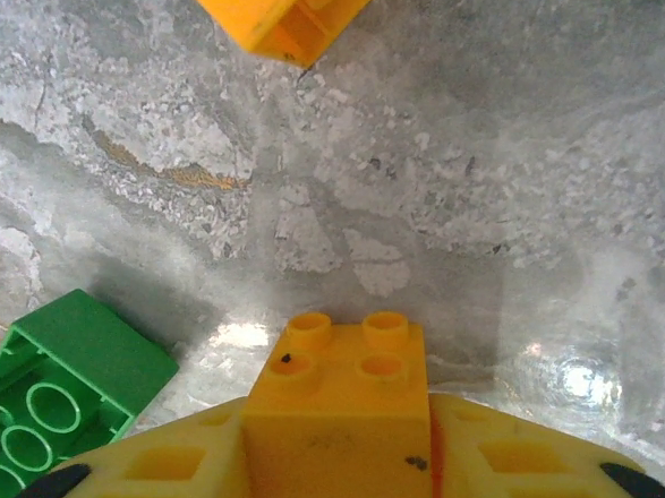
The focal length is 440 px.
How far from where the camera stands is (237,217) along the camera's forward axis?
0.098 metres

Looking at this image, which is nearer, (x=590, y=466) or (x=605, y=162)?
(x=590, y=466)

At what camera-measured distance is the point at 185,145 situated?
9.6 centimetres

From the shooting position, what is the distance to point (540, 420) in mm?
100

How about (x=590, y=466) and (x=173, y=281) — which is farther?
(x=173, y=281)

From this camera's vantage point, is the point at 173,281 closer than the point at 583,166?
No

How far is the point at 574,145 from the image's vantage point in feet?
0.266

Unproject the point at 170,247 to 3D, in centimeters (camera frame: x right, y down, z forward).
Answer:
(-3.8, 0.0, 10.4)

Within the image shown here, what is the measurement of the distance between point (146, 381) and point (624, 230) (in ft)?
0.344

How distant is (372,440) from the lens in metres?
0.072

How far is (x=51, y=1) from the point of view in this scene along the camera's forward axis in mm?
91

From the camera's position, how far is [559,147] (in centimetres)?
8.2

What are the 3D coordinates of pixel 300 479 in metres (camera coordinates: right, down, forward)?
(-0.006, 0.040, 0.077)

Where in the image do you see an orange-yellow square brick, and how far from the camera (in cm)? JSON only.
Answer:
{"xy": [337, 397], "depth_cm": 7.6}

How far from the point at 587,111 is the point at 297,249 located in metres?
0.063

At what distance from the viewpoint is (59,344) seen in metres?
0.092

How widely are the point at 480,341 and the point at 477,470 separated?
0.128 ft

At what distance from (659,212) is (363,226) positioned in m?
0.057
